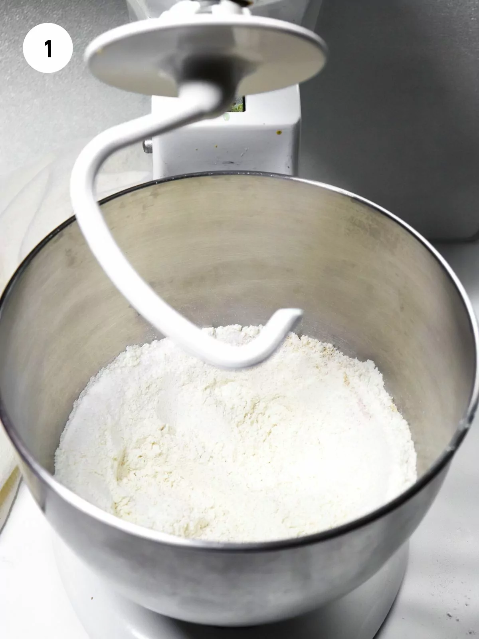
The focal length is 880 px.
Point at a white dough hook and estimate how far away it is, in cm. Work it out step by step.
Location: (200, 96)
Edge pixels: (165, 334), (200, 14)
Apparent size = √((200 − 165)² + (334 − 14)²) = 322 px
Actual size ≈ 12.6 cm
Distance = focal length × actual size ÷ apparent size = 880 × 12.6 ÷ 322 = 34.4 cm
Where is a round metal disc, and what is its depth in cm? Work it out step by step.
Location: (200, 42)
Edge pixels: (85, 56), (326, 50)
Apparent size = √((326 − 85)² + (56 − 50)²) = 241 px
Actual size ≈ 9.4 cm
Distance = focal length × actual size ÷ apparent size = 880 × 9.4 ÷ 241 = 34.3 cm
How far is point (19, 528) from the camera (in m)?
0.502
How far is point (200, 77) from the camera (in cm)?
35.5
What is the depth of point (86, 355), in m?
0.516
